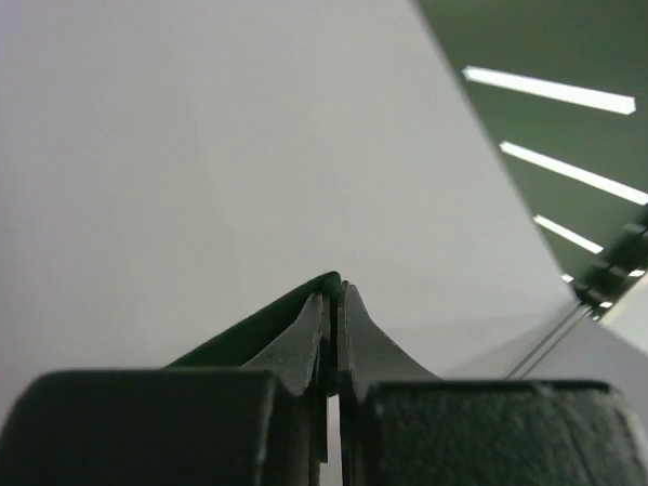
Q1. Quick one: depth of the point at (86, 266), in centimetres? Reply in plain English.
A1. Judging by eye, the point at (86, 266) is 43.7 centimetres from the camera.

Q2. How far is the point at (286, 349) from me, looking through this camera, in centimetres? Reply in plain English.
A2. The scene depth at the point at (286, 349) is 9.0 centimetres.

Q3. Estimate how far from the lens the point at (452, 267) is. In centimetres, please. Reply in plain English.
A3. The z-distance from the camera to the point at (452, 267) is 67.9 centimetres.

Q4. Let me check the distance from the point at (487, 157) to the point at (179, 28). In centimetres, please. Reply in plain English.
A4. The Euclidean distance from the point at (487, 157) to the point at (179, 28) measures 44.1 centimetres.

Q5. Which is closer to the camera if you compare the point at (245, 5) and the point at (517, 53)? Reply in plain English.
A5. Between the point at (245, 5) and the point at (517, 53), the one closer to the camera is the point at (245, 5).

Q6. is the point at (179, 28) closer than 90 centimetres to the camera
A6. Yes.

